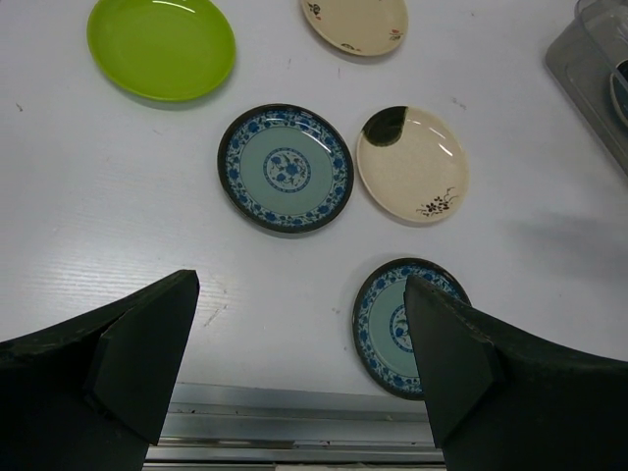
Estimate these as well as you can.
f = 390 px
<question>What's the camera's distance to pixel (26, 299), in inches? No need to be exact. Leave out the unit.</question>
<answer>13</answer>
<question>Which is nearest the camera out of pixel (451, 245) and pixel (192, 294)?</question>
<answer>pixel (192, 294)</answer>
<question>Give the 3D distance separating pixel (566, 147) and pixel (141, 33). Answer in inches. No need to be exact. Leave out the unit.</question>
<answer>23</answer>
